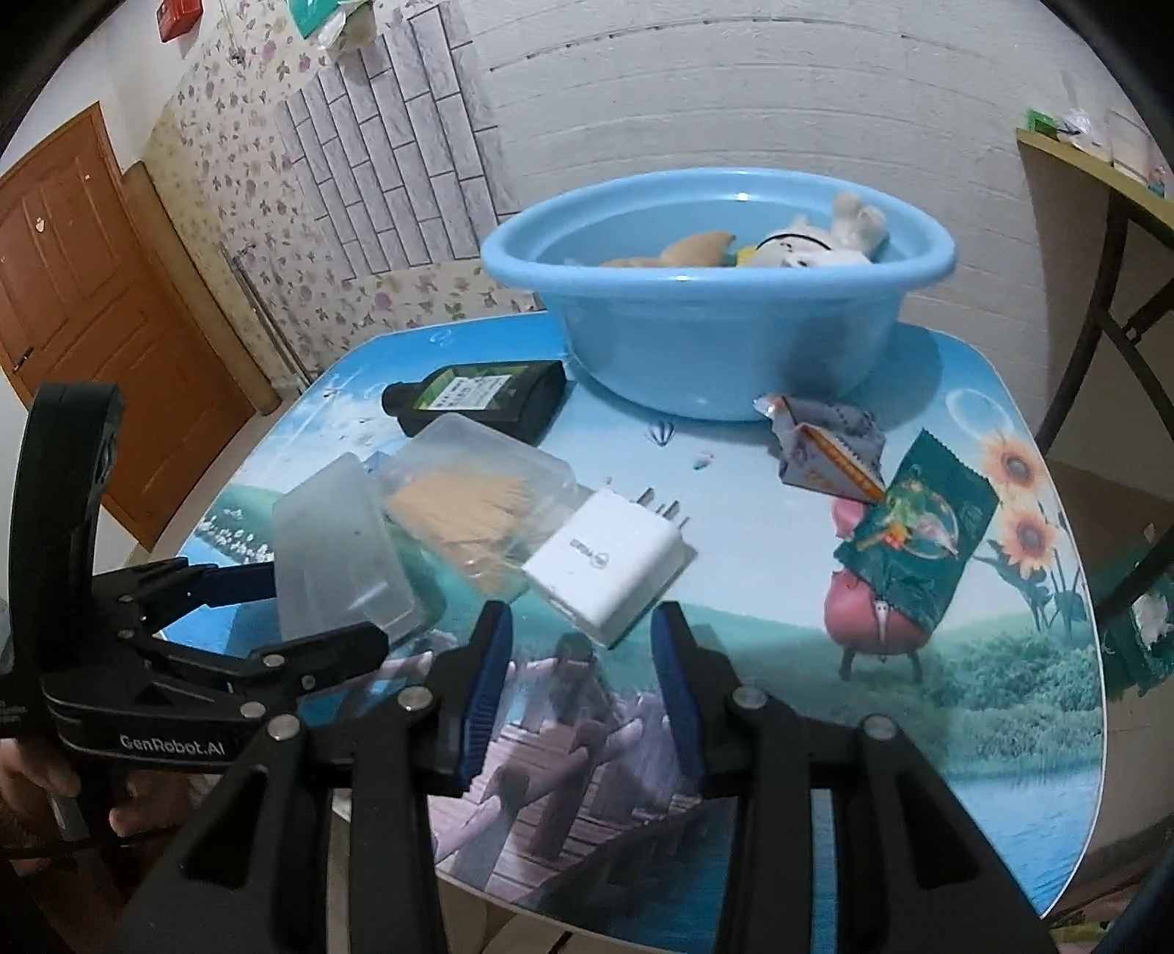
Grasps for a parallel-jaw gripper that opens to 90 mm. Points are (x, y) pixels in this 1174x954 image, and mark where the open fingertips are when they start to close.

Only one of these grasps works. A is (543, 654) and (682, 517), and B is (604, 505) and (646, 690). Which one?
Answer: A

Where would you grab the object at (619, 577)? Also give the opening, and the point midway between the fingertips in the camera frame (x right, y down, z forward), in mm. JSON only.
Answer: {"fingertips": [[512, 618], [709, 544]], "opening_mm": 79, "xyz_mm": [11, 32, 163]}

